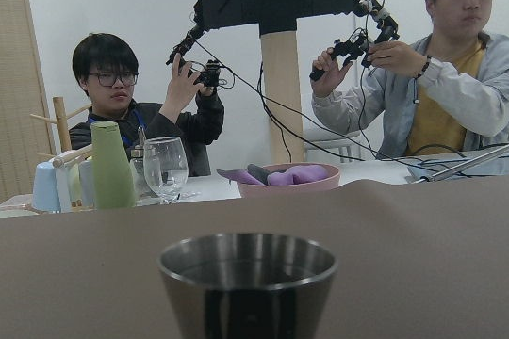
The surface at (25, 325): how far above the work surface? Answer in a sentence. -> Its height is 0.000 m.
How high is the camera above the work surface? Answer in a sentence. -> The camera is at 0.180 m.
